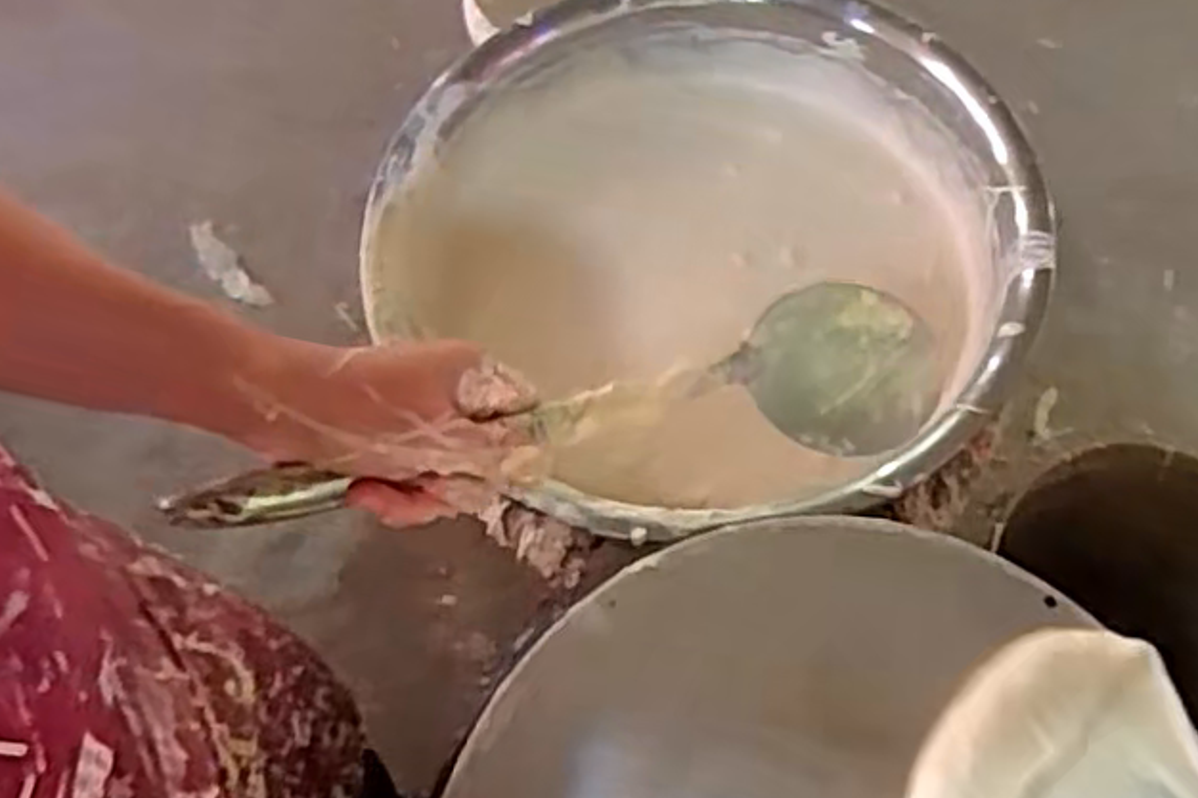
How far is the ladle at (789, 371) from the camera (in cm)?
51.6
